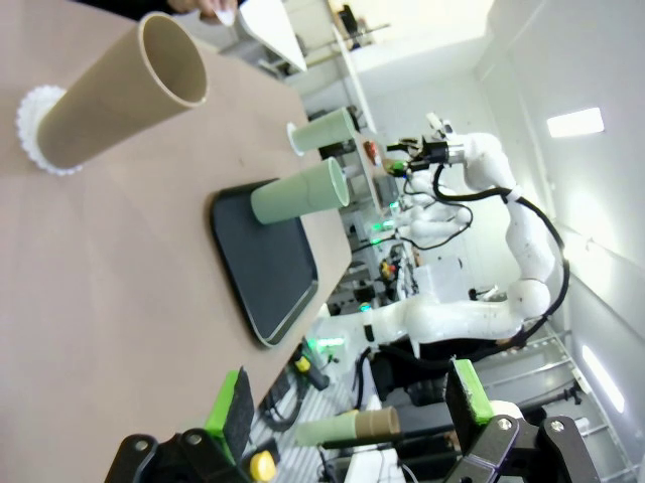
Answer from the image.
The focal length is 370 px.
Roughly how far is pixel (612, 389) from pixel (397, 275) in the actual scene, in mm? Approximately 2832 millimeters.
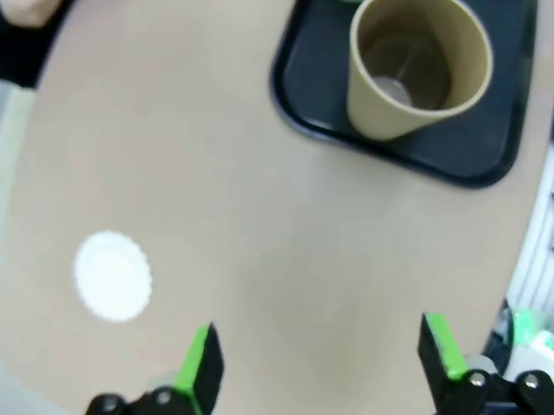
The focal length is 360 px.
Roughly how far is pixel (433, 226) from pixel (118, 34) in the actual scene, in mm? Approximately 401 millimeters.
